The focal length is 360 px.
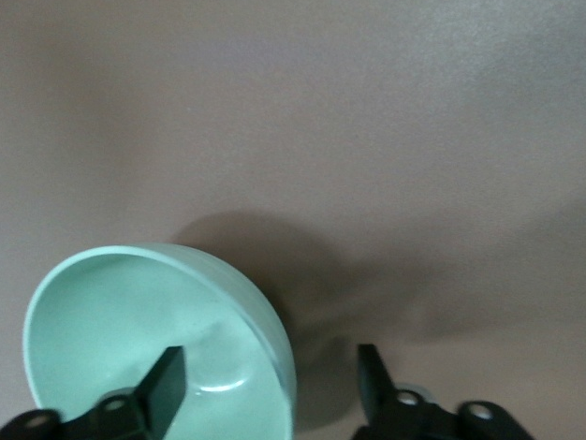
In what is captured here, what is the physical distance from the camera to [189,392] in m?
0.201

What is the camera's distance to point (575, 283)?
6.12 inches

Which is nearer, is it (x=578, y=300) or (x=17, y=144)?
(x=578, y=300)

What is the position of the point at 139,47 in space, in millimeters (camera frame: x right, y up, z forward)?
(-79, 89, 186)

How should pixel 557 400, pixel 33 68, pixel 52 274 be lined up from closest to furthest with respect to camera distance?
pixel 52 274
pixel 557 400
pixel 33 68

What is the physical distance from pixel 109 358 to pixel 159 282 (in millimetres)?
44

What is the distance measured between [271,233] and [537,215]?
0.122 meters

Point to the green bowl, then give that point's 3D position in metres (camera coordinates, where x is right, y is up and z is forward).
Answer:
(136, 335), at (-0.082, -0.060, 0.188)

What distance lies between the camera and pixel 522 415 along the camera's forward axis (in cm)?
17.3

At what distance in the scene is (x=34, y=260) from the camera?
0.235m

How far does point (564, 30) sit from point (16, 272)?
0.326 metres

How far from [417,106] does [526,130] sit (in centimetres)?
4.5

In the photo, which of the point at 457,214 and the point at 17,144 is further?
the point at 17,144

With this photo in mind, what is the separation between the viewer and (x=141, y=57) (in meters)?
0.187

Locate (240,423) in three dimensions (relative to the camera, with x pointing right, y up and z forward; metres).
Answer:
(-0.027, -0.104, 0.183)

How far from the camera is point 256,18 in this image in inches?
6.62

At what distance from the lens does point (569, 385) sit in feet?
0.541

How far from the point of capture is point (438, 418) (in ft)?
0.344
